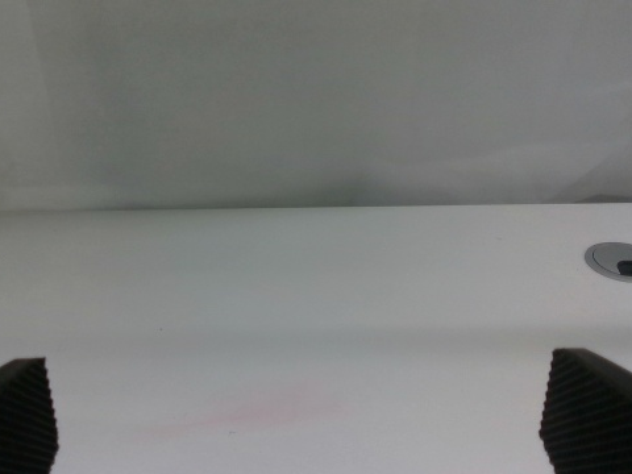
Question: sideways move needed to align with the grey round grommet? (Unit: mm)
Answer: right by 264

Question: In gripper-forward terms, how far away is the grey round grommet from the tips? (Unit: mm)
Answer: 346

